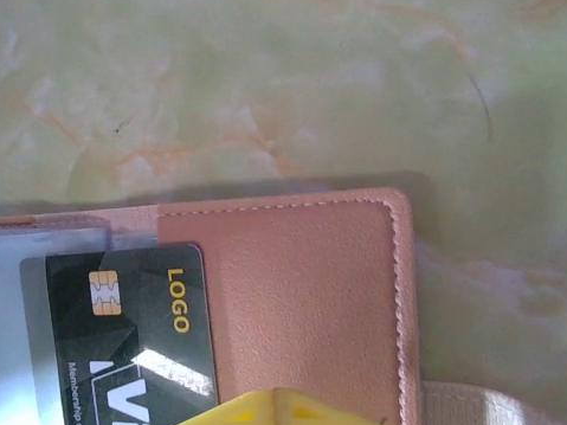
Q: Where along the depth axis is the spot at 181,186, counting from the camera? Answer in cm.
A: 11.7 cm.
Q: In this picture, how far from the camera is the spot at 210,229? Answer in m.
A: 0.111 m.
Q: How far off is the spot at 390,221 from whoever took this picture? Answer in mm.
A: 98 mm.
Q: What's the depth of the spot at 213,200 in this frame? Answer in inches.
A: 4.5 in.
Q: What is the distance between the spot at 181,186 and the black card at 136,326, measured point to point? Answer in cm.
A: 3.8 cm.
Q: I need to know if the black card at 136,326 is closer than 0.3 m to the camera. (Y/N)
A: Y.
